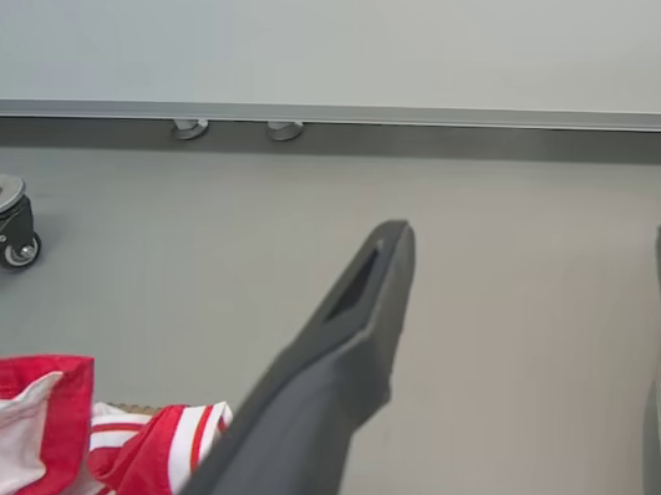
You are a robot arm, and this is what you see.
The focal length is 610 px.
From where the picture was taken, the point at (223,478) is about 69 mm away.
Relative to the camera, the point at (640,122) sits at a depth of 495 mm.
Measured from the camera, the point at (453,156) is 614 mm away.
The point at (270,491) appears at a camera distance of 69 mm.
